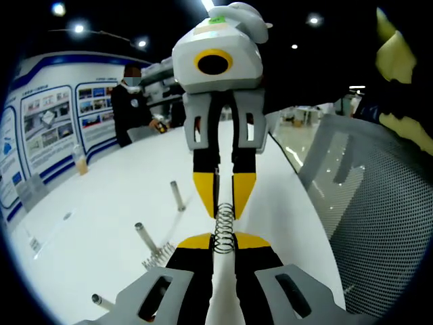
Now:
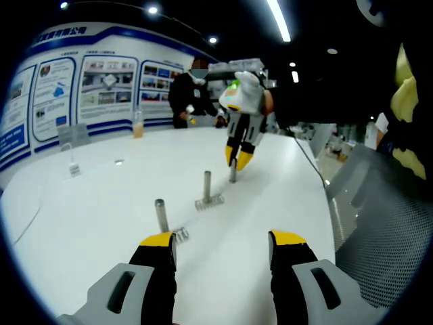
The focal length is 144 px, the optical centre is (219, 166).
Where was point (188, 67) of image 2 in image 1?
[121, 78]
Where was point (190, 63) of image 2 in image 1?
[122, 73]
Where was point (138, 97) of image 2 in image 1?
[79, 125]
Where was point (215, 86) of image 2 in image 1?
[152, 90]
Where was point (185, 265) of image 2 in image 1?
out of view
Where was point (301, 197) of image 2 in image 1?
[274, 201]
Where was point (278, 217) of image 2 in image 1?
hidden
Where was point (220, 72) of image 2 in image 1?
[154, 74]
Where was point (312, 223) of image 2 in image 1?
[299, 238]
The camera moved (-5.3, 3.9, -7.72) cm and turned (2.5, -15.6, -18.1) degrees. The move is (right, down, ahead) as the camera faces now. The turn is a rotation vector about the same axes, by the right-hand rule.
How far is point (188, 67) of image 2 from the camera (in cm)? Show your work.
In image 1: (121, 78)
Lens distortion: too large to triangulate
Estimated depth ≈ 242.4 cm
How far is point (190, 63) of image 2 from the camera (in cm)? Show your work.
In image 1: (122, 73)
Lens distortion: too large to triangulate
Estimated depth ≈ 242.5 cm
